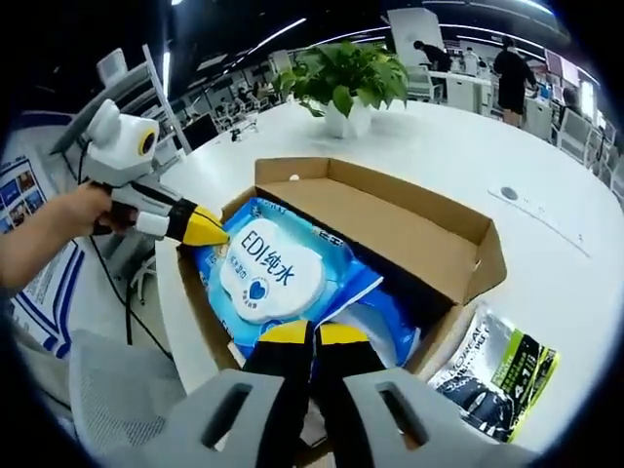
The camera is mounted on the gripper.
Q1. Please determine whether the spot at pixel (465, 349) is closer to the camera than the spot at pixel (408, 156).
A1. yes

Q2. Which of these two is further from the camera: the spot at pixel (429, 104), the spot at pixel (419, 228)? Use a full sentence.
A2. Ranking the spot at pixel (429, 104) and the spot at pixel (419, 228) by depth, the farther comes out as the spot at pixel (429, 104).

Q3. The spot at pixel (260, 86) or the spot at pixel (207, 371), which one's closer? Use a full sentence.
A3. Checking the spot at pixel (207, 371) against the spot at pixel (260, 86), the one with less depth is the spot at pixel (207, 371).

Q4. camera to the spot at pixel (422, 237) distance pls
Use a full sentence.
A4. Relative to the camera, the spot at pixel (422, 237) sits at a depth of 7.9 in.

